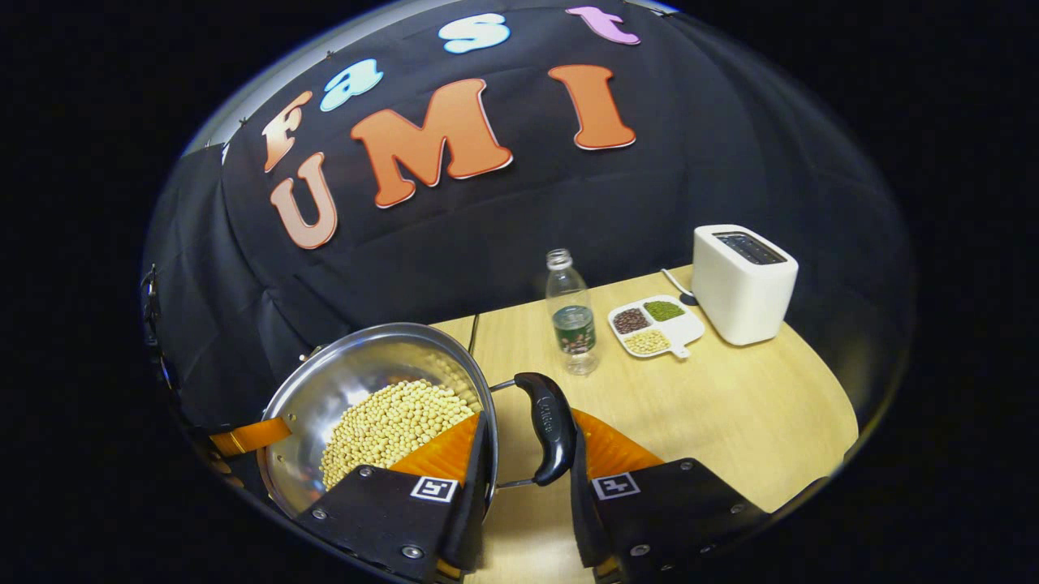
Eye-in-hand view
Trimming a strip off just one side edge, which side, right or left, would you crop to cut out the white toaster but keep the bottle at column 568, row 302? Right.
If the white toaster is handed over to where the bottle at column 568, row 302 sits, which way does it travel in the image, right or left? Left.
